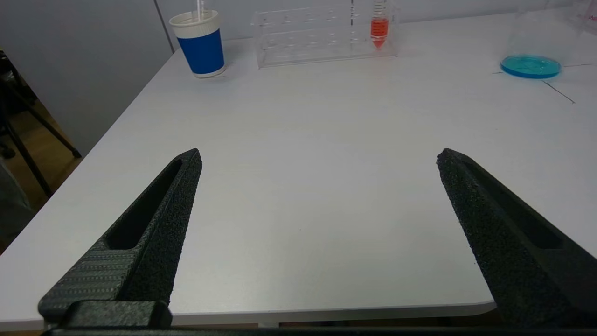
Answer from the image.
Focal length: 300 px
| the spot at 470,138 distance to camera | 0.328 meters |
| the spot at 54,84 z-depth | 0.782 meters |
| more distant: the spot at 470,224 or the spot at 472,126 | The spot at 472,126 |
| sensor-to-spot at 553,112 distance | 0.350 meters |
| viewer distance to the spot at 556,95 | 0.377 meters |
